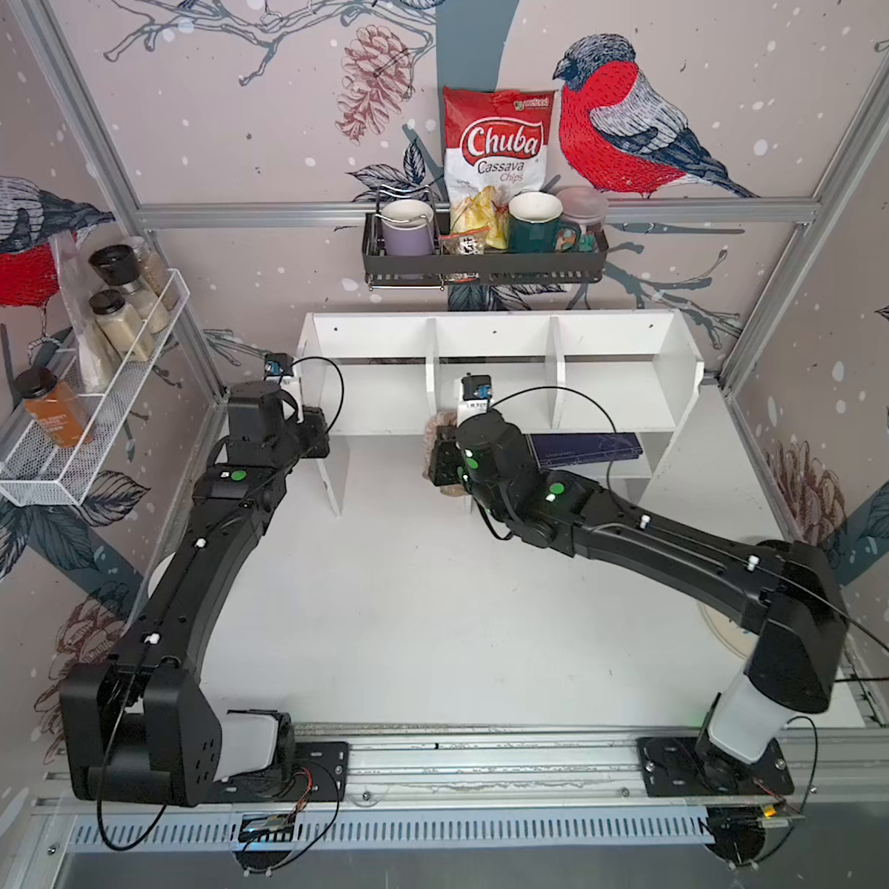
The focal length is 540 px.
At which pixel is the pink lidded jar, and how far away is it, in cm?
(585, 206), 86.0 cm
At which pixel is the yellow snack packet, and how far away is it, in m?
(480, 220), 0.862 m
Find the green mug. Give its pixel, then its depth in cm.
(535, 222), 81.1 cm
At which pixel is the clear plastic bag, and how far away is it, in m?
(98, 363), 0.716 m
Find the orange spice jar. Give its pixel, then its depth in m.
(59, 412), 0.674 m
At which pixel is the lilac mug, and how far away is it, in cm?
(408, 223), 80.8 cm
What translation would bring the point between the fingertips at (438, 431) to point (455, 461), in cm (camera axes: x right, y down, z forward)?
2.3, 3.8, -10.3
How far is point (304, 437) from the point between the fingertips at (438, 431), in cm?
19.1
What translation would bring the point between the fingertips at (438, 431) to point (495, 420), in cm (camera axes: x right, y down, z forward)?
6.5, -1.3, -19.7
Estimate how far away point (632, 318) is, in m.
0.838
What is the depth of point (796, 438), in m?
1.055
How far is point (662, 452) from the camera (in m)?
0.879
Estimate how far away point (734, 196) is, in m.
0.967
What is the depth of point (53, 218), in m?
0.784
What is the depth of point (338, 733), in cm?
79.8
